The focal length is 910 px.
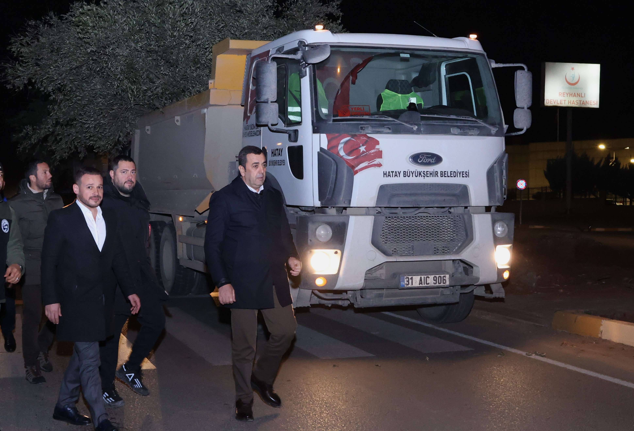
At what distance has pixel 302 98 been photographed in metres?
9.41

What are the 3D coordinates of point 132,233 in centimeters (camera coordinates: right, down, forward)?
(-140, 14, 686)

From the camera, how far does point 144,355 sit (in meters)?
7.58

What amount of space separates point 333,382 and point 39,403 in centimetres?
250

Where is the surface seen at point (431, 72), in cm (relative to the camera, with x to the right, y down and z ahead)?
(123, -156, 1022)

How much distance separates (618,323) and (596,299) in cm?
323

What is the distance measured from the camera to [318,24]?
376 inches

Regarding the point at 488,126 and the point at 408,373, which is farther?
the point at 488,126

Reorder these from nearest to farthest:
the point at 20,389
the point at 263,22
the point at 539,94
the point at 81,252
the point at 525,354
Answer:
the point at 81,252 < the point at 20,389 < the point at 525,354 < the point at 263,22 < the point at 539,94

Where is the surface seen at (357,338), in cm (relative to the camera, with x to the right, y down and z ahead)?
(44, 137, 1030)

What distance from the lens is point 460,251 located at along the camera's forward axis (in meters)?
9.75

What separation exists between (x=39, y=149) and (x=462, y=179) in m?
31.3

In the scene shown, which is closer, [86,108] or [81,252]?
[81,252]

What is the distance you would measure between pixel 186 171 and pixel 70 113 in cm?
1007

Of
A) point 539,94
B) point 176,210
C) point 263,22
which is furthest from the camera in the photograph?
point 539,94

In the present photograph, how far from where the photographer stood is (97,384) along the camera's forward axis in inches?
237

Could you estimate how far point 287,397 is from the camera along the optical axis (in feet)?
23.8

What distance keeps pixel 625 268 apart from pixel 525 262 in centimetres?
177

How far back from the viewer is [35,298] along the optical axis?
783cm

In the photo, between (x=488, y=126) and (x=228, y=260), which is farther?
(x=488, y=126)

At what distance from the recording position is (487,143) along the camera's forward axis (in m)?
9.91

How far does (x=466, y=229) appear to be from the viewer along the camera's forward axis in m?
9.77

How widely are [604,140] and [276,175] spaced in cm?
6991
